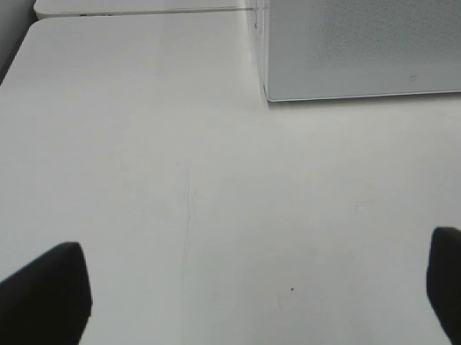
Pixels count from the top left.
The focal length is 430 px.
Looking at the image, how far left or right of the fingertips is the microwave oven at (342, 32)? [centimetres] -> 9.2 right
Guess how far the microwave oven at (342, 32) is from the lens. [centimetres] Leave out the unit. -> 46.5
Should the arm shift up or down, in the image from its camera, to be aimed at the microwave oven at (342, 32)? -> up
